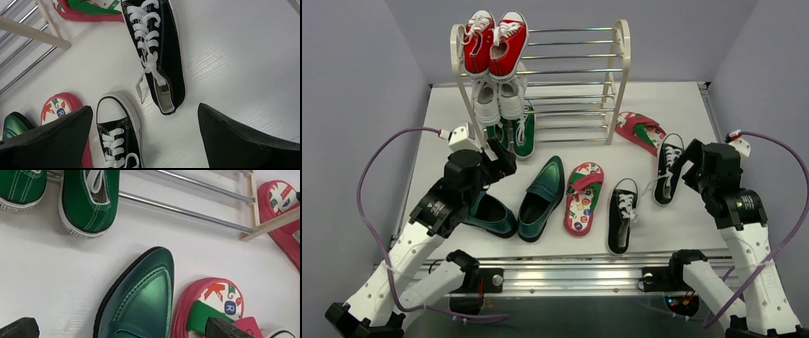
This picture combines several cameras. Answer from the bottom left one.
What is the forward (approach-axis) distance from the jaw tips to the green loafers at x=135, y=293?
~5.8 inches
